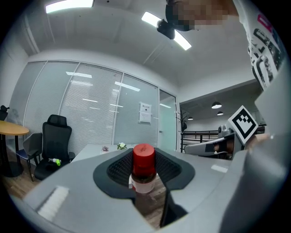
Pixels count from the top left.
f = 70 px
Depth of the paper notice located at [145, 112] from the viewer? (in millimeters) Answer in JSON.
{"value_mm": 1633}
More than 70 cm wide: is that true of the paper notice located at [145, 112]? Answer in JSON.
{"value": false}
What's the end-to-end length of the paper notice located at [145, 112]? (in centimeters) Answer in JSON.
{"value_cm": 45.2}
